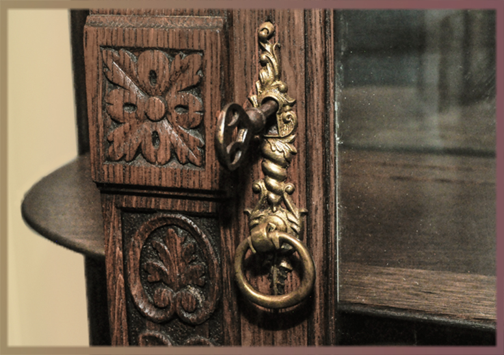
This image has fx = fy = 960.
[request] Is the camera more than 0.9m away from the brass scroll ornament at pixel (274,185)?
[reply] no
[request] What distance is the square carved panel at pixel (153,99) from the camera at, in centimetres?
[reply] Close to 42.8cm.
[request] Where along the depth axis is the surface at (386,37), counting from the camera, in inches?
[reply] 16.5in from the camera.
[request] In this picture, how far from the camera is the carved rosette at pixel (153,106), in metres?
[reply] I'd say 0.429m.
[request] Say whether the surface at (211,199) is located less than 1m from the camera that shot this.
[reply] yes
